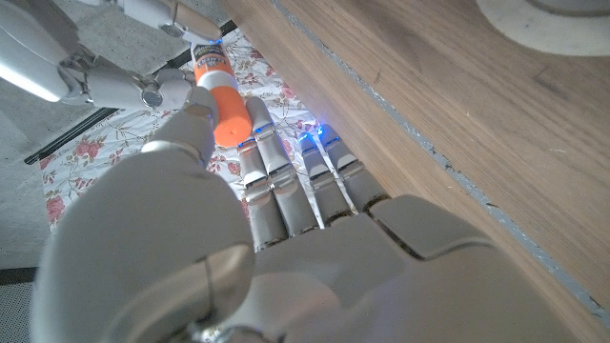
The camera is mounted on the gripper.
**Question:** So how far away from us is the spot at <130, 96> in this picture?
**Answer:** 0.156 m

**Question:** Judging from the image, how far is the spot at <417, 217> from the spot at <502, 213>?
**Answer:** 0.250 m

**Question:** Checking: how far is the spot at <512, 232> from my camera right now?
**Answer:** 0.241 m

**Question:** Can you tell how much farther the camera is from the spot at <502, 213> than from the spot at <417, 217>?
**Answer:** 0.166 m

